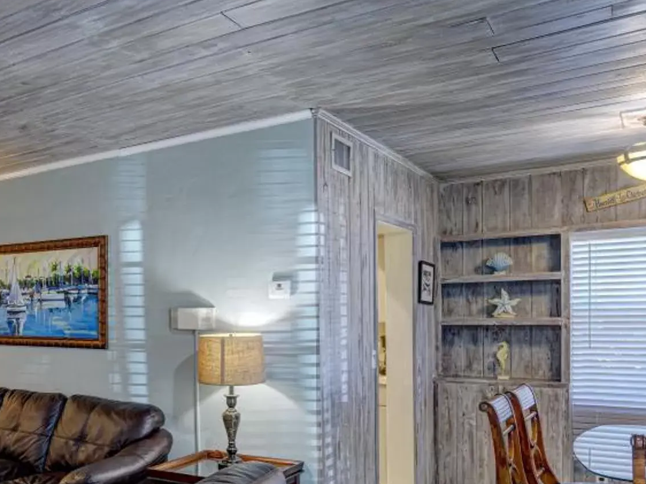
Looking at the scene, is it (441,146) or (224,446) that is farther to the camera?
(441,146)

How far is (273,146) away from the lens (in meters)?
4.16

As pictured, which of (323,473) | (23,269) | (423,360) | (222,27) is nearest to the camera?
(222,27)

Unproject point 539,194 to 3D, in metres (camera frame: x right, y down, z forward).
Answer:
(1.50, -0.31, 6.11)

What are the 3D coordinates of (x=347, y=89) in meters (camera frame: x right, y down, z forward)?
(0.07, -0.73, 3.75)

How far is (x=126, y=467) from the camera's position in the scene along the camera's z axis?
12.2 ft

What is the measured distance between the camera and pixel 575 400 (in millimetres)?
5838

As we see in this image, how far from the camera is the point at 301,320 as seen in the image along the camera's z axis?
13.3ft

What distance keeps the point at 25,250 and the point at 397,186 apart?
2677 mm

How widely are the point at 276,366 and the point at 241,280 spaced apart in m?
0.54

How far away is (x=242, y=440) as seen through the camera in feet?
13.6

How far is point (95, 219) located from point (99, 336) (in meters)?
0.80

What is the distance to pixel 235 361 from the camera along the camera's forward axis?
3.81 metres

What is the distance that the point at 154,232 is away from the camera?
4.44 metres

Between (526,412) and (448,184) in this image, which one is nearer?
(526,412)

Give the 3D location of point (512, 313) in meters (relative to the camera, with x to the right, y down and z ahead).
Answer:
(1.36, 0.59, 6.12)

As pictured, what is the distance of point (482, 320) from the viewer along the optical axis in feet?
19.8

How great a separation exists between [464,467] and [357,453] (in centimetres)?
176

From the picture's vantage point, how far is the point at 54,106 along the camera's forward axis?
140 inches

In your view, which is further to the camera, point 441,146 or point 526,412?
point 441,146

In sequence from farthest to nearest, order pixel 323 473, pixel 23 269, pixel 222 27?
pixel 23 269, pixel 323 473, pixel 222 27

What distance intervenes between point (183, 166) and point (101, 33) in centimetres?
174

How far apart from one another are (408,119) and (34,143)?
7.28 feet
